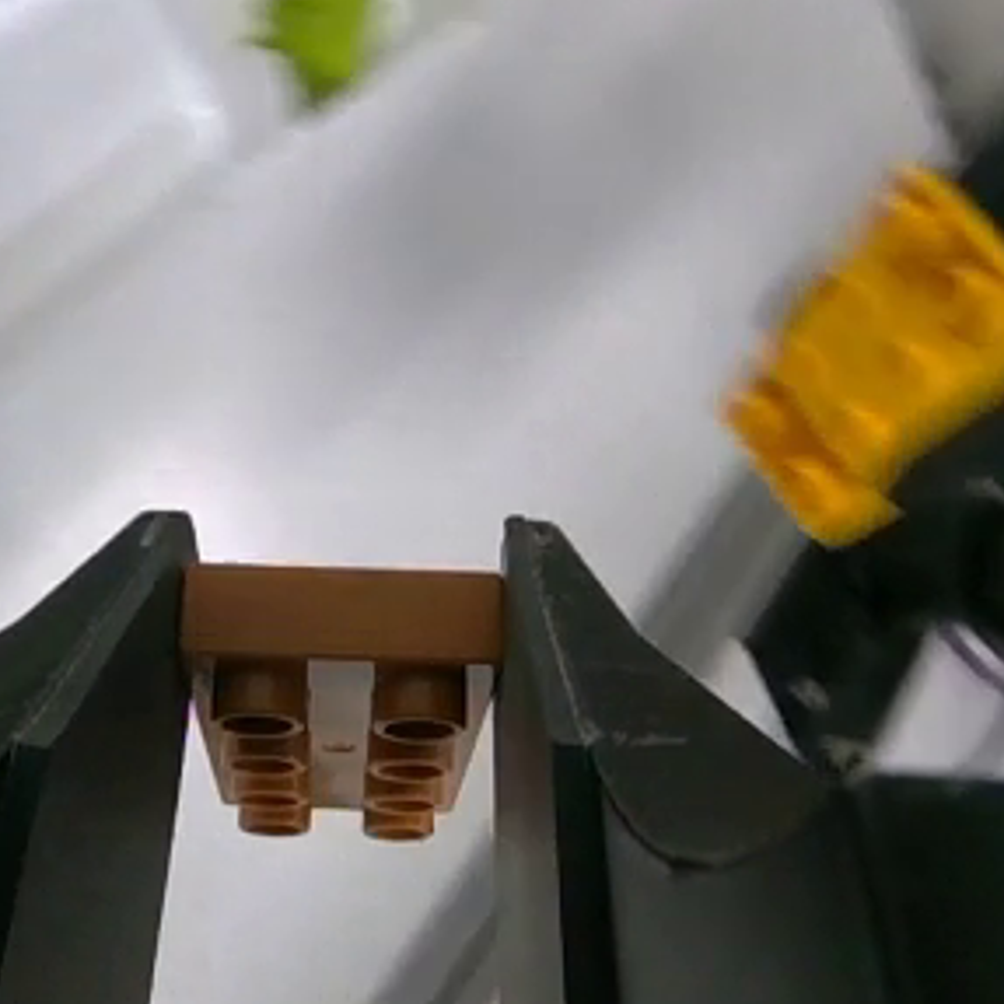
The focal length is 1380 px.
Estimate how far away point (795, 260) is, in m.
0.628
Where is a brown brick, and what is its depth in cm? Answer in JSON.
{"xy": [341, 669], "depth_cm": 13.7}
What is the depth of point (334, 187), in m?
0.447
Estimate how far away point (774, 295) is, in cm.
61.6
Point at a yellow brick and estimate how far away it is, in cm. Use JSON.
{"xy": [893, 355], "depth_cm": 23.2}
